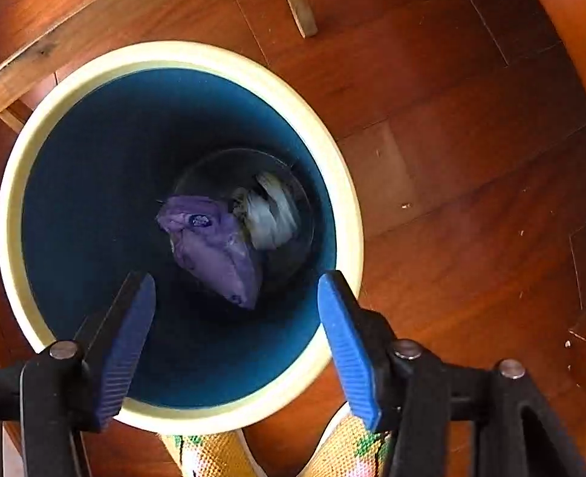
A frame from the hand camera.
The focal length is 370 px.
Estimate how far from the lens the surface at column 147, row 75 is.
about 20.7 centimetres
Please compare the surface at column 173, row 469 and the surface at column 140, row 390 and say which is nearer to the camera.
the surface at column 140, row 390
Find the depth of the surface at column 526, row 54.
about 38.5 centimetres
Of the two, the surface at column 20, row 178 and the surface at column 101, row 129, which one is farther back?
the surface at column 101, row 129
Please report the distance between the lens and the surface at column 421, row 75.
about 40.4 centimetres
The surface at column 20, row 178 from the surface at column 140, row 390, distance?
about 16.7 centimetres
